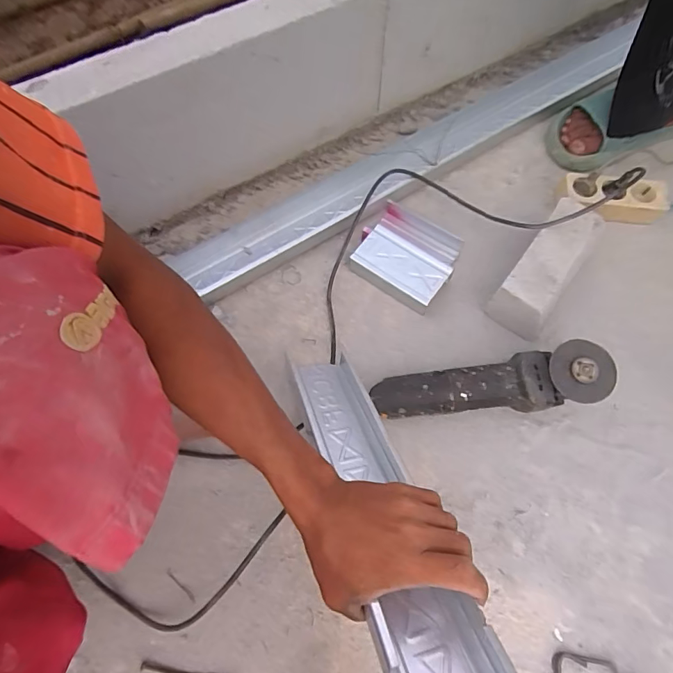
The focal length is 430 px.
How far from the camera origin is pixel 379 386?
52.6 cm

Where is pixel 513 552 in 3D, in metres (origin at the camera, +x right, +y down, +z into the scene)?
(0.205, 0.250, 0.500)

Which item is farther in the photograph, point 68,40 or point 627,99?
point 68,40

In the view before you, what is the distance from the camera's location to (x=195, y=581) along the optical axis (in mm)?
482

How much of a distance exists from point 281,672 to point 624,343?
593 millimetres

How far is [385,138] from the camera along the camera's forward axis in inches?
30.81

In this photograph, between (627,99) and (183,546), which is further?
(627,99)

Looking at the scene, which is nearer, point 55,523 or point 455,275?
point 55,523

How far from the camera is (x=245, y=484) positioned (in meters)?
0.527

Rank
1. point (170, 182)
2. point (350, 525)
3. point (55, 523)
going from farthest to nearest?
point (170, 182), point (350, 525), point (55, 523)

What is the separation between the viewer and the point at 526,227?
24.39 inches

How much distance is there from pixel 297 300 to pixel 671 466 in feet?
1.741

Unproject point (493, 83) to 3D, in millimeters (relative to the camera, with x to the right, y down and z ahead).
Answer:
(301, -484, 836)

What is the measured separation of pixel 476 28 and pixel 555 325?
55.2 centimetres

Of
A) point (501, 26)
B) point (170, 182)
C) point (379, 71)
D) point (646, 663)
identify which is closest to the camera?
point (646, 663)

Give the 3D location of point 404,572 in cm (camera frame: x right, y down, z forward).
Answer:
(4.8, 16.4, 30.0)

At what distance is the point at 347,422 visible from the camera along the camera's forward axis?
1.635 ft

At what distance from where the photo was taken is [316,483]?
33.2 cm

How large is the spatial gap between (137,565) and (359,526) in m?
0.317

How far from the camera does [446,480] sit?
533 mm

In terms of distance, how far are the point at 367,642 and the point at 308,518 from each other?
243 millimetres

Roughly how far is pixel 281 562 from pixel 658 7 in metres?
0.821

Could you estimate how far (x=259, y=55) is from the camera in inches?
21.79
